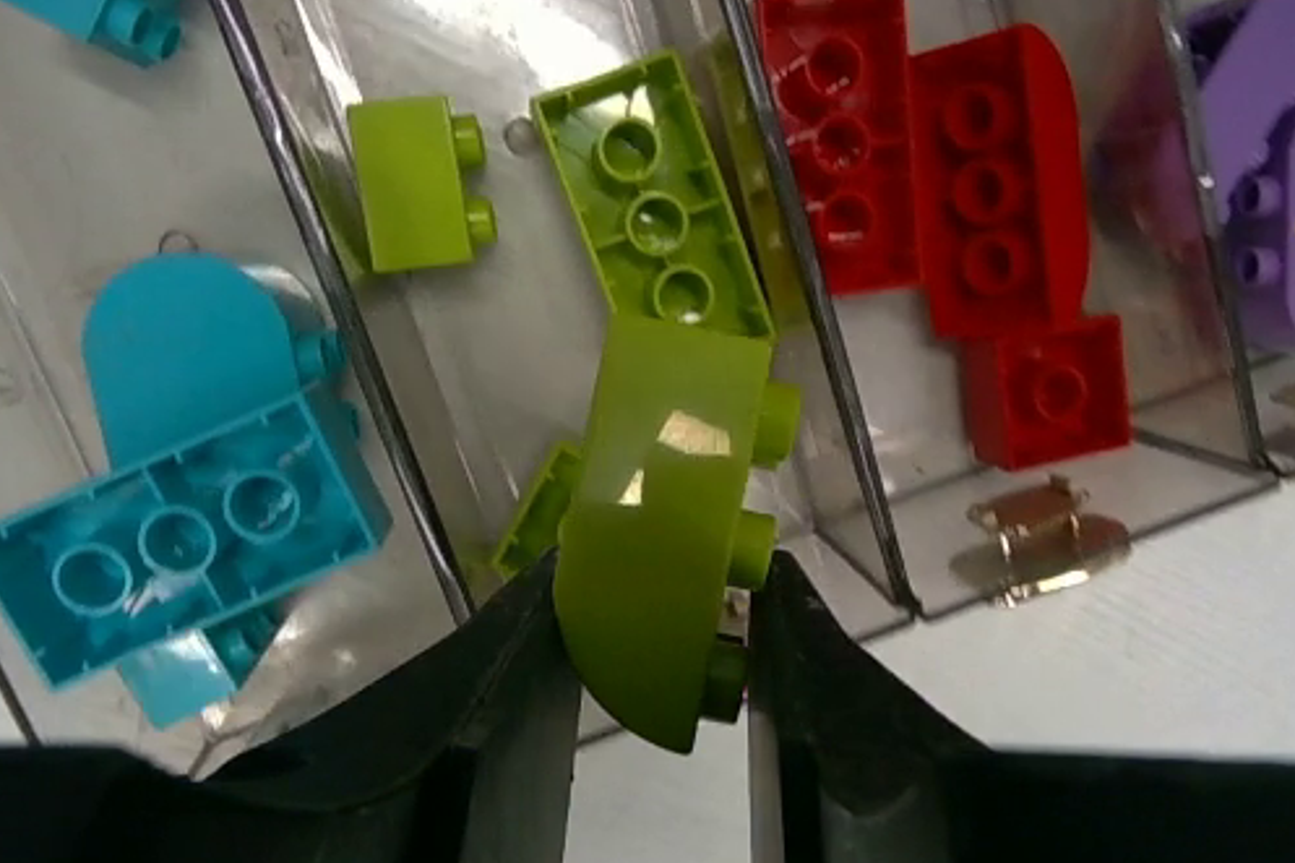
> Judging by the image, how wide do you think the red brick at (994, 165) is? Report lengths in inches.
About 1.4 inches
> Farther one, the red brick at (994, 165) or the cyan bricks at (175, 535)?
The red brick
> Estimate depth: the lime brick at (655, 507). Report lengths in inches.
About 4.4 inches
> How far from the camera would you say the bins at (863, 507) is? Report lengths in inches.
About 7.7 inches
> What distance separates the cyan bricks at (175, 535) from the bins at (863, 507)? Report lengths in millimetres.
About 124 millimetres
